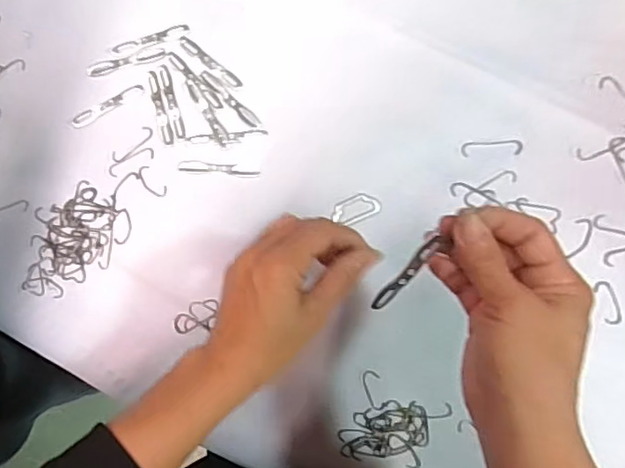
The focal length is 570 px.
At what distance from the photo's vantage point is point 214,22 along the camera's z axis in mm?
508

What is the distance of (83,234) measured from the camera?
1.556 feet

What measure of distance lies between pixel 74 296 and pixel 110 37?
234mm

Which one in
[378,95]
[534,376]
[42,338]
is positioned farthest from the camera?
[378,95]

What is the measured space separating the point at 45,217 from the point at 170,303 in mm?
138

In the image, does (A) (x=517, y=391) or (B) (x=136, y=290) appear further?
(B) (x=136, y=290)

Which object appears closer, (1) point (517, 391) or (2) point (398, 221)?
(1) point (517, 391)

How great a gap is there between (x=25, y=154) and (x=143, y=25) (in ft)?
0.511

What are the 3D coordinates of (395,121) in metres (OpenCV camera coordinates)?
(0.063, -0.091, 0.508)

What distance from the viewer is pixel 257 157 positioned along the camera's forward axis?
49.6 cm

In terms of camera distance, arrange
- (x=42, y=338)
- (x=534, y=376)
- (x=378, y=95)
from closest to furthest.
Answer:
(x=534, y=376), (x=42, y=338), (x=378, y=95)

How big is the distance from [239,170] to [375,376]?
20.8 cm

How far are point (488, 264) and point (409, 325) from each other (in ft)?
0.579

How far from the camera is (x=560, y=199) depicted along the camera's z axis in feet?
1.670

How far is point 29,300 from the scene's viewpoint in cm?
45.9

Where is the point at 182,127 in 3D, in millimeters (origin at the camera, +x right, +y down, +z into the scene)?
(-116, -93, 494)

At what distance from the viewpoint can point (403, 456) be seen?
0.474 meters

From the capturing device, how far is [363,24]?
0.516 meters

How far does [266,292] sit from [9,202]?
294 millimetres

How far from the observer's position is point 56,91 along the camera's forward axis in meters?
0.492

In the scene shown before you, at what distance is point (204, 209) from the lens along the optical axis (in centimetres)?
48.7

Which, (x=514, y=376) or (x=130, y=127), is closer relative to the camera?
(x=514, y=376)

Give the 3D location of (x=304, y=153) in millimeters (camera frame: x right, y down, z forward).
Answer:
(-11, -67, 499)
